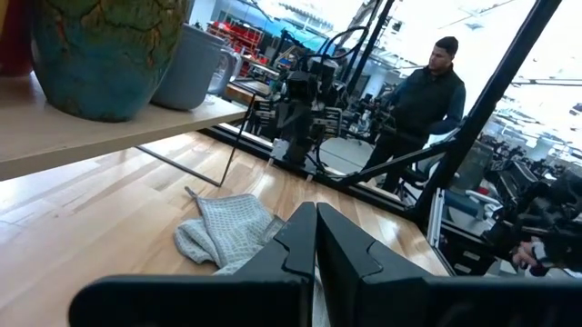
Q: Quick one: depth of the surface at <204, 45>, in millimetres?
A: 314
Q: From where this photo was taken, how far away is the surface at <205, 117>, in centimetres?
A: 36.3
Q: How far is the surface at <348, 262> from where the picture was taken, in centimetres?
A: 6.6
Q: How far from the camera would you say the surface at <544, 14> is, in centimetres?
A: 60.8
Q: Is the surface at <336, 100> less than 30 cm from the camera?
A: Nope.
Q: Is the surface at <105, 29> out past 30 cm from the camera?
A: Nope.
